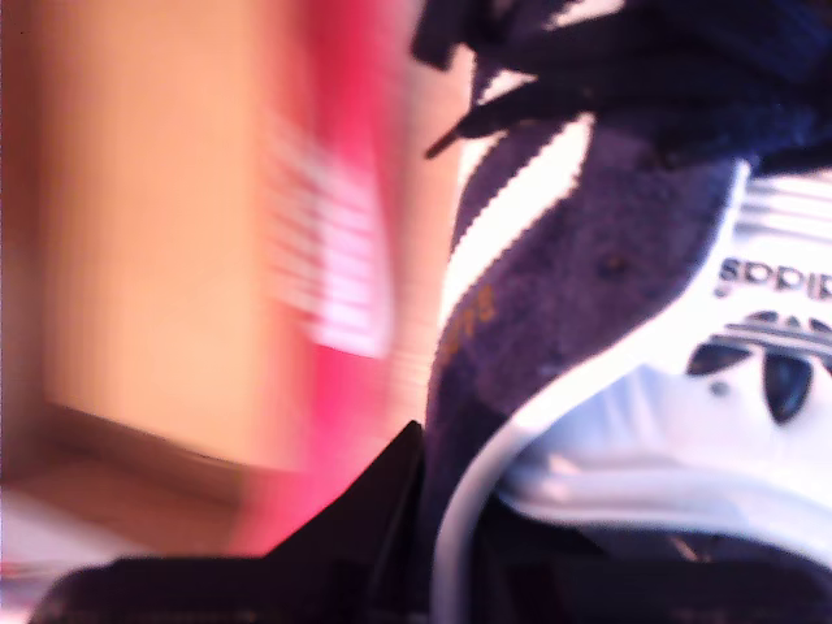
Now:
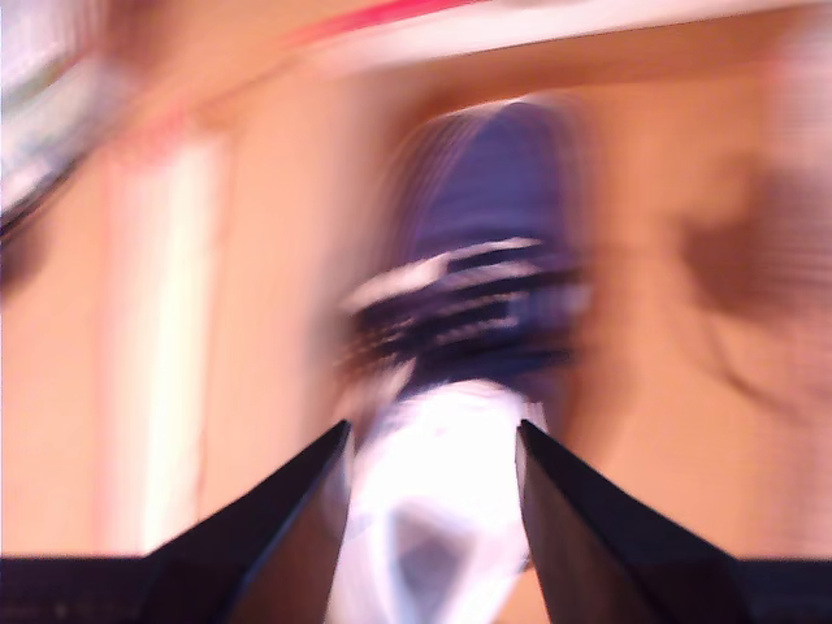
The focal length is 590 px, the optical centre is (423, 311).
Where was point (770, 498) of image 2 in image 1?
[394, 300]
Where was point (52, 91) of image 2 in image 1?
out of view
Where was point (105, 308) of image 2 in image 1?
out of view
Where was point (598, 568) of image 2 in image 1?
on the gripper
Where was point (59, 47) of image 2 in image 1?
out of view
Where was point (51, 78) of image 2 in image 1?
out of view
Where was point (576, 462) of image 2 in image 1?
on the gripper
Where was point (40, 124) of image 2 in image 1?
out of view
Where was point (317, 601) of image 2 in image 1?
on the gripper
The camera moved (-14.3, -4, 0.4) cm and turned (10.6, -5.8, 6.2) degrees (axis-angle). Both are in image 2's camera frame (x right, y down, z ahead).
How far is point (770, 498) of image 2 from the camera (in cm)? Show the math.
Match in image 1: (394, 300)
Lens distortion: small
Without the rotation = (394, 300) rotated by (-10.6, 5.8, -6.2) degrees = (459, 410)
Parallax in x = 459 - 770 = -311 px
Pixels from centre = 459 - 423 = 36 px
Depth = (focal length × move right - pixels from centre × move ahead) / parallax = (590 × (-14.3) - 36 × 0.4) / (-311) = (-8437 - 14.4) / (-311) = -8451.4 / (-311) = 27.2 cm
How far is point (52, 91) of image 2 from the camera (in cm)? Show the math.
Match in image 1: out of view, so can't triangulate
Depth ≈ 47.9 cm
